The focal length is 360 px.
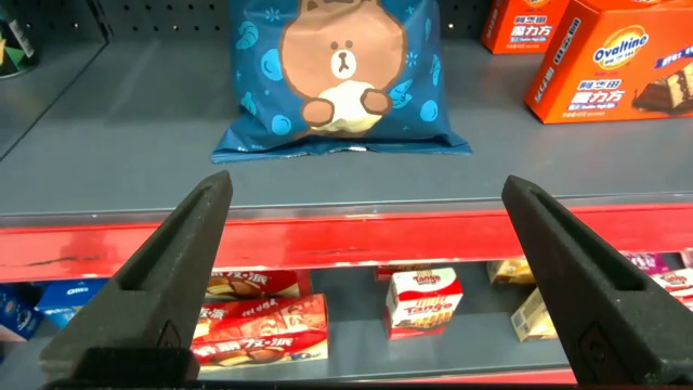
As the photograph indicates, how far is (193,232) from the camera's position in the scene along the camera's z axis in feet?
0.30

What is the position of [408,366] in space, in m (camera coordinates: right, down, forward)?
(0.103, 0.277, 0.556)

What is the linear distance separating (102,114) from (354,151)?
0.24m

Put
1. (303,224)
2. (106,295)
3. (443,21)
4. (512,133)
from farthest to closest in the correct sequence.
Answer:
(443,21), (512,133), (303,224), (106,295)

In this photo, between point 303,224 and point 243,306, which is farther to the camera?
point 243,306

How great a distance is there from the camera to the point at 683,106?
32.6 cm

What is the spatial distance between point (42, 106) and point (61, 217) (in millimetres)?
167

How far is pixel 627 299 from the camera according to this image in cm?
7.3

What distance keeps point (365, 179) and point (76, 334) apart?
225 mm

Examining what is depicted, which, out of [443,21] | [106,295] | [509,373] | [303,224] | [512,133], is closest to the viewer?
[106,295]

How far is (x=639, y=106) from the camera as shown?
321 millimetres

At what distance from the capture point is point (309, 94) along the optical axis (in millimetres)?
249

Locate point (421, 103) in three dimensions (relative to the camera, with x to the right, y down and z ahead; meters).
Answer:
(0.060, -0.068, 0.270)

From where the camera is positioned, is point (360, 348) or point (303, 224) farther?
point (360, 348)

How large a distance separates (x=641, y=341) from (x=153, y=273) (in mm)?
100

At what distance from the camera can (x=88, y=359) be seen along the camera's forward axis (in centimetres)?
6.0

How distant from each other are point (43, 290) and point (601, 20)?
848 mm

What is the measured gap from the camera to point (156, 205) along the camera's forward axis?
0.826ft

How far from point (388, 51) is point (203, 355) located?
0.48 meters

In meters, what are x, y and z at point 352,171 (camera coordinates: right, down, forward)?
(0.007, -0.016, 0.282)

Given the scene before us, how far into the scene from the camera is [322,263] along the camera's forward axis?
26.6 centimetres

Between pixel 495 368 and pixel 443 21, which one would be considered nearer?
pixel 443 21

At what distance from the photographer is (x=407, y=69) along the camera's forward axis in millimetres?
254
